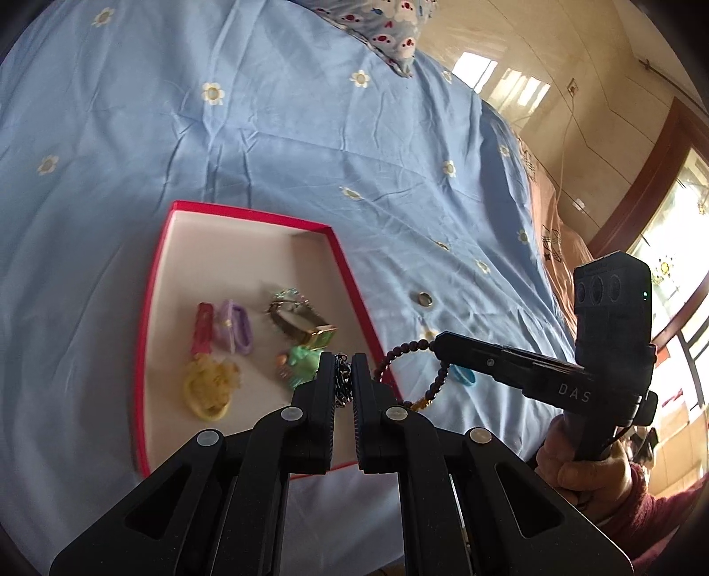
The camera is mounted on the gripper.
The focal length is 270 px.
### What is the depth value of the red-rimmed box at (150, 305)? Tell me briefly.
0.189 meters or so.

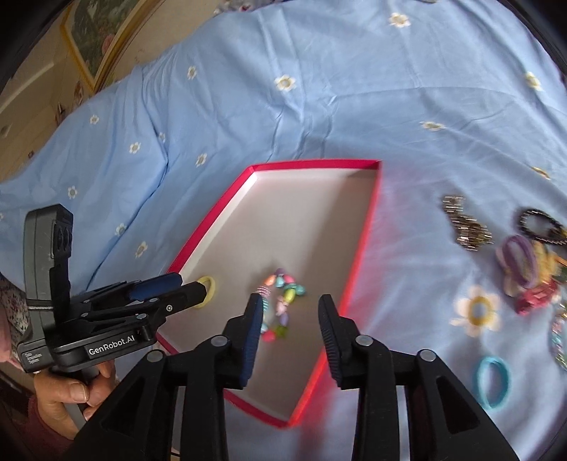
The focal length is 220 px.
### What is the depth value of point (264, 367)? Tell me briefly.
0.163 meters or so.

